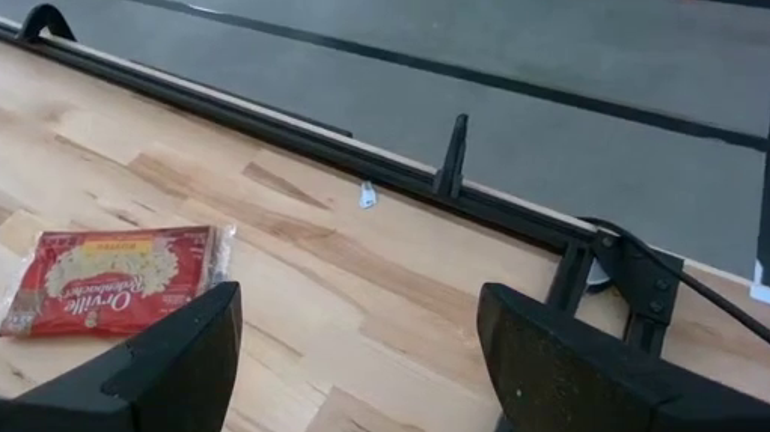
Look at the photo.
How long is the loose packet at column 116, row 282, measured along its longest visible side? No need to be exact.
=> 18 centimetres
